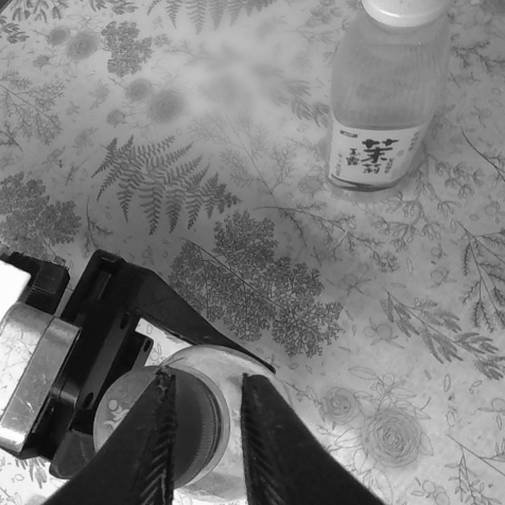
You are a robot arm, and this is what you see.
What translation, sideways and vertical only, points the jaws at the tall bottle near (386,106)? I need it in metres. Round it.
0.10 right; 0.04 up
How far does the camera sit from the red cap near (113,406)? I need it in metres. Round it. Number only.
0.11
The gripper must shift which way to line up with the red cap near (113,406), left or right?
left
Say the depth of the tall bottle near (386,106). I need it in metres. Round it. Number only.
0.23
